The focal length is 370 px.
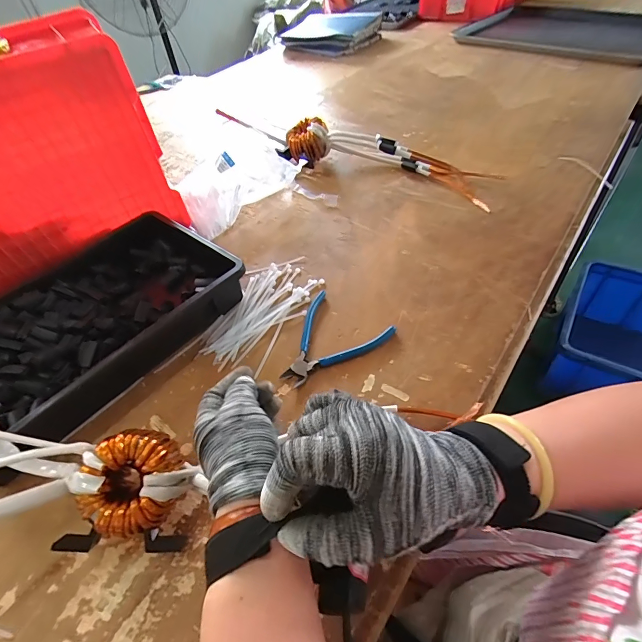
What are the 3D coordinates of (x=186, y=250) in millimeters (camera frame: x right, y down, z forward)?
(-215, -112, 597)

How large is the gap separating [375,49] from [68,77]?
1.089 meters

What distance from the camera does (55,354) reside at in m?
0.458

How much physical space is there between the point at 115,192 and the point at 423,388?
1.724 feet

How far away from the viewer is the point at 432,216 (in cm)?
61.4

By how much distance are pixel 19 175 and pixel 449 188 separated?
2.128 ft

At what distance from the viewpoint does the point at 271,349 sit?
47.5cm

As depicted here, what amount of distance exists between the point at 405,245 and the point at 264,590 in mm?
486

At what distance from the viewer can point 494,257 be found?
535 millimetres

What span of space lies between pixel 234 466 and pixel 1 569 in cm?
28.4

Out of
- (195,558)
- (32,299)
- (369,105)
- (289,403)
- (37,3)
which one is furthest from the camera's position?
(37,3)

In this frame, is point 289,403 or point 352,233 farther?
point 352,233

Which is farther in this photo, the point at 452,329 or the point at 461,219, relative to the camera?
the point at 461,219

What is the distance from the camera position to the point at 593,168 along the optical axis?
655mm

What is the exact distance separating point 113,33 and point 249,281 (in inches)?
88.52

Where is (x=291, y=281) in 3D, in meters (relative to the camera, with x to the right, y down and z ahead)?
(-0.043, -0.059, 0.552)

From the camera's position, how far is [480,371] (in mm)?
422

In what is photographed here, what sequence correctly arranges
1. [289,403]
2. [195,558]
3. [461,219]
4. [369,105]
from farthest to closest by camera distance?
[369,105], [461,219], [289,403], [195,558]

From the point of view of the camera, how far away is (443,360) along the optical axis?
436mm

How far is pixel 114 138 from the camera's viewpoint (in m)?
0.522

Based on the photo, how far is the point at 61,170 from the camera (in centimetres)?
50.9

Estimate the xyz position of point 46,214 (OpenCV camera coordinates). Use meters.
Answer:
(-0.393, -0.152, 0.532)

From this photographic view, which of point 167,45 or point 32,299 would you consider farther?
point 167,45
